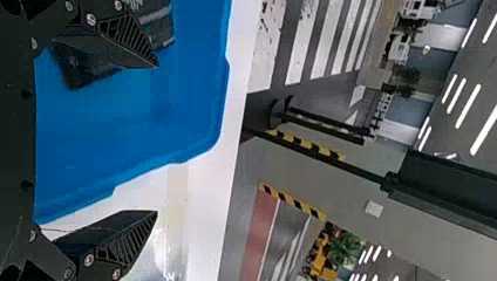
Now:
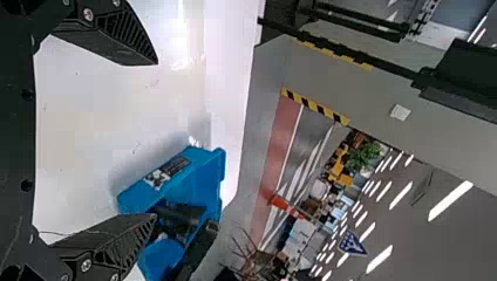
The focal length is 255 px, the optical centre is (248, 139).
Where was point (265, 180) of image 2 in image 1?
[243, 278]
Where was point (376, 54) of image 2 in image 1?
[344, 153]
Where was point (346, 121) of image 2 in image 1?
[323, 216]
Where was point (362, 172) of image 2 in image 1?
[346, 265]
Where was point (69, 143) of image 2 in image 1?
out of view
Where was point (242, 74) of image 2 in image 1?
[222, 201]
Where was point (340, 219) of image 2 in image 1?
out of view
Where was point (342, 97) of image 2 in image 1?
[318, 193]
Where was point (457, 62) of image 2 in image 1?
[415, 169]
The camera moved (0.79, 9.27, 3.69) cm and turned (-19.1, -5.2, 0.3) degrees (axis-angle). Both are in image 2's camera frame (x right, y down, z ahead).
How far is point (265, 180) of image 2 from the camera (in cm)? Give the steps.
Match in image 1: (243, 278)
Lens distortion: small
Corrected for the turn = (243, 278) rotated by (19.1, 5.2, -0.3) degrees = (266, 182)
Parallax in y = 182 - 180 = 2 px, too small to triangulate
Depth ≈ 417.9 cm
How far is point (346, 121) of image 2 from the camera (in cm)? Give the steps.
Match in image 1: (323, 216)
Lens distortion: small
Corrected for the turn = (323, 216) rotated by (19.1, 5.2, -0.3) degrees = (345, 129)
Parallax in y = 129 - 121 = 8 px, too small to triangulate
Depth ≈ 254.2 cm
